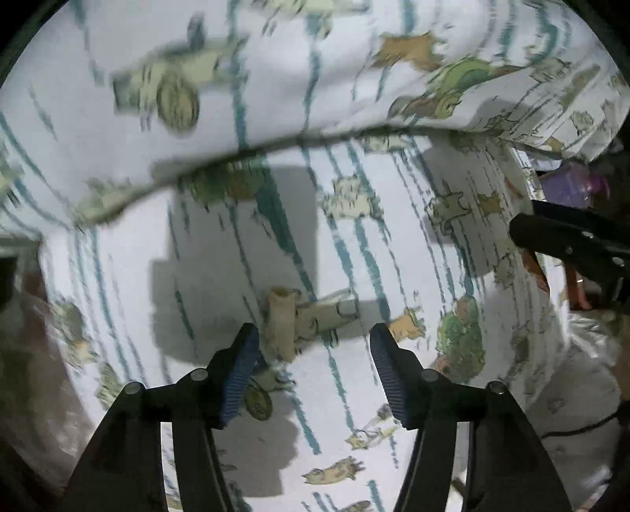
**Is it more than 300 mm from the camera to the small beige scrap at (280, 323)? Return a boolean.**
false

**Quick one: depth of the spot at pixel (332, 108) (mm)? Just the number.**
92

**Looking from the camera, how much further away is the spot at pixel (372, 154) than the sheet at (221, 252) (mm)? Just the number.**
26

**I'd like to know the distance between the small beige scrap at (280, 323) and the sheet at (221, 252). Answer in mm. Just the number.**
58

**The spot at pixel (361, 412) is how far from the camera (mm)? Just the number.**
146

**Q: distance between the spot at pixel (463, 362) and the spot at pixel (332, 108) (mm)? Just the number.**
205

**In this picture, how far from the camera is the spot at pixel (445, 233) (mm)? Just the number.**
174

